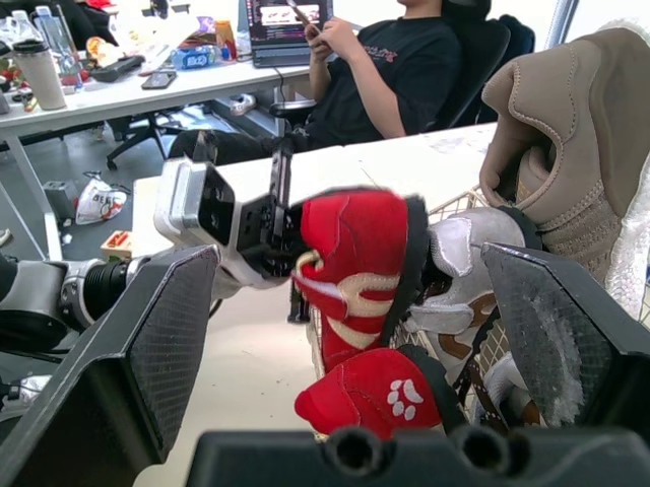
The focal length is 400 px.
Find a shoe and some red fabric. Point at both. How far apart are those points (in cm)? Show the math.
Shoe: at (360, 276), depth: about 20.2 cm
Red fabric: at (358, 395), depth: about 17.4 cm
Offset across the image: about 5.0 cm
Depth offset = 20.2 - 17.4 = 2.8 cm
Straight-line distance = sqrt(offset across the image^2 + depth offset^2) = sqrt(5.0^2 + 2.8^2) = 5.7 cm
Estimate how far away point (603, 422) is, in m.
0.063
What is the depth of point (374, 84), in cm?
105.6
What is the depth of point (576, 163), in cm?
20.6
